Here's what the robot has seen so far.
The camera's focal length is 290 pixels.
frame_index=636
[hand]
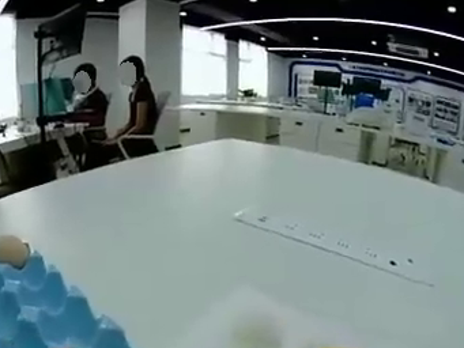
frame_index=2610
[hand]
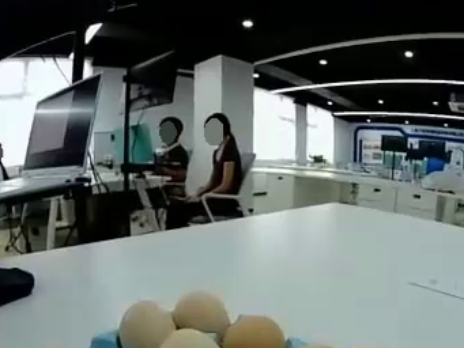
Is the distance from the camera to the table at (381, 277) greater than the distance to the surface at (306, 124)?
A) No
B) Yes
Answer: A) No
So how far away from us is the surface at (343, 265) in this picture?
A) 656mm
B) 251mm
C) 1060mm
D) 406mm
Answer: D) 406mm
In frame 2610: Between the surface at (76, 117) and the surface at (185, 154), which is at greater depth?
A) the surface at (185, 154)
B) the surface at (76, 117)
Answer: A) the surface at (185, 154)
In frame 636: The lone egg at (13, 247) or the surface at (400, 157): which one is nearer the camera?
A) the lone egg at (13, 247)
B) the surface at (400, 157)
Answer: A) the lone egg at (13, 247)
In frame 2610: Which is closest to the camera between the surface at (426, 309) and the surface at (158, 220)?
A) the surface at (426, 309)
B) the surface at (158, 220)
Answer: A) the surface at (426, 309)
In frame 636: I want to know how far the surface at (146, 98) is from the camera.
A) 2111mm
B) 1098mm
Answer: A) 2111mm
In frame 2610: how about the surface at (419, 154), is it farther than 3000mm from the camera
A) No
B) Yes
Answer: B) Yes
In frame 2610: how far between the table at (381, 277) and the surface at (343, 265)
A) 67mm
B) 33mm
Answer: A) 67mm
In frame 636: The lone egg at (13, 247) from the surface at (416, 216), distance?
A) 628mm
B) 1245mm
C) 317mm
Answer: A) 628mm
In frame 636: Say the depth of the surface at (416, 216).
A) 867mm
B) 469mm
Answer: B) 469mm
